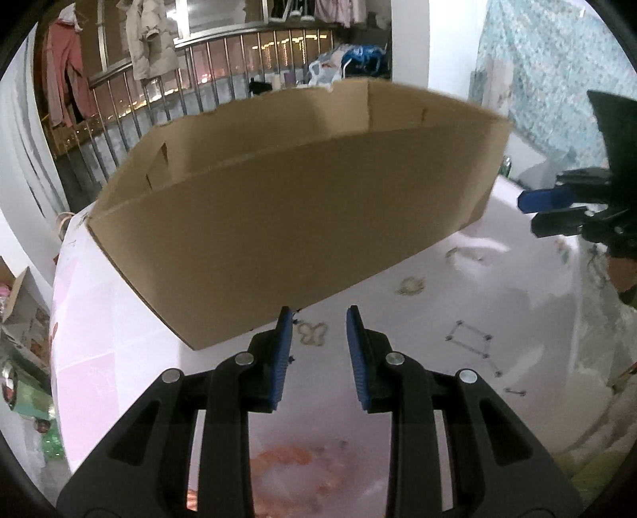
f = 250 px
Compute the depth of the surface at <194, 365> in camera coordinates.
Options: 13.6 cm | 143.0 cm | 65.3 cm | 29.8 cm
Answer:
13.6 cm
I'm trying to figure out how much farther back the surface at <256, 96> is than the surface at <350, 432>. Any idea?
Options: 41.2 cm | 7.3 cm | 23.2 cm | 13.0 cm
Answer:
13.0 cm
In this picture, how far from the camera is the surface at <300, 192>?
Options: 10.0 cm | 15.4 cm | 6.4 cm
Answer:
10.0 cm
In this picture, how far from the camera is the surface at <229, 117>?
Options: 14.5 cm | 23.7 cm
Answer:
23.7 cm
I'd like the distance from the camera to the surface at <202, 233>.
Options: 9.1 cm | 14.0 cm
Answer:
9.1 cm
Quick one: depth of the surface at <181, 181>?
Options: 2.4 cm | 7.3 cm | 1.4 cm | 4.2 cm
Answer:
7.3 cm
How far would I have to move to get from the surface at <181, 181> to the surface at <350, 432> in a straight line?
Options: 7.5 cm | 14.3 cm
Answer:
14.3 cm
